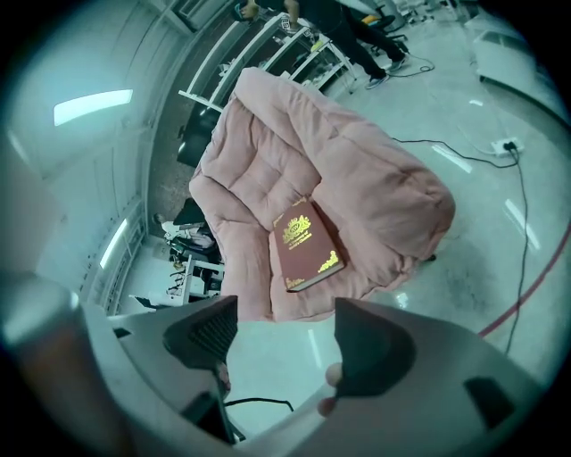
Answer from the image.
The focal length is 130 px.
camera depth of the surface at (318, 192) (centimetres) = 43.4
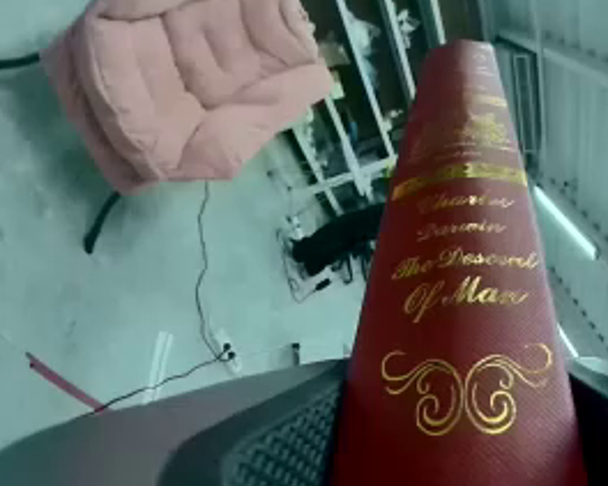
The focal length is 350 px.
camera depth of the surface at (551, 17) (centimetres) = 213.2
